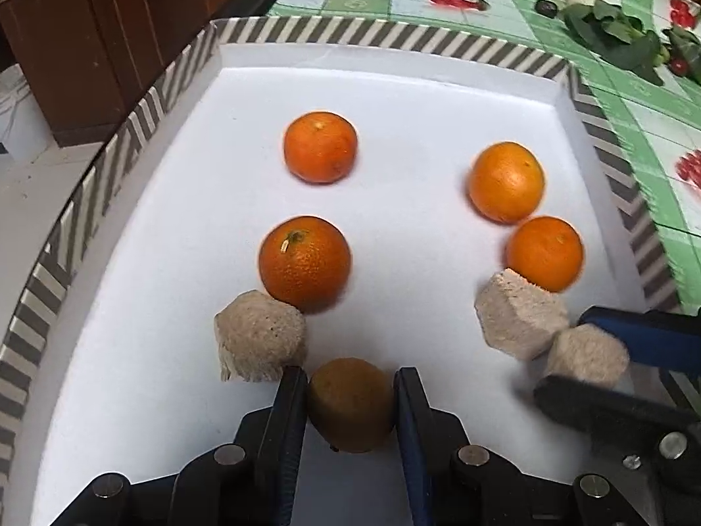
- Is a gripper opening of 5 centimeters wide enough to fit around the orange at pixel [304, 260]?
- yes
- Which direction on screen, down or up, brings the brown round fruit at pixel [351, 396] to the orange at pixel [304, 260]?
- up
